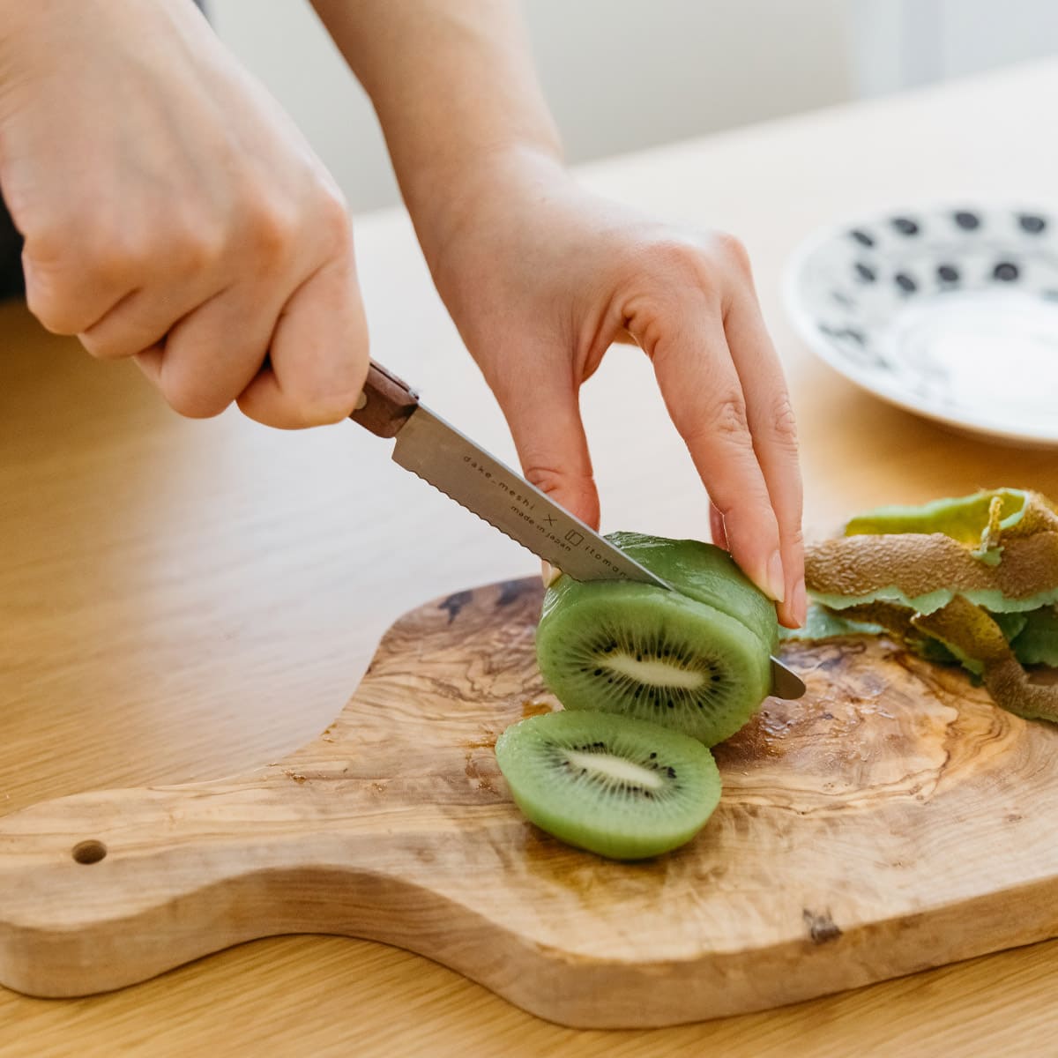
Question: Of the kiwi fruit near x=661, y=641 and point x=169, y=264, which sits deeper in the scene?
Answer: the kiwi fruit near x=661, y=641

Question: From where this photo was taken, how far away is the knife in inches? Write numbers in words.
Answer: eighteen inches

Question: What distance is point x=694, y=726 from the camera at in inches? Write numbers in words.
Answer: eighteen inches

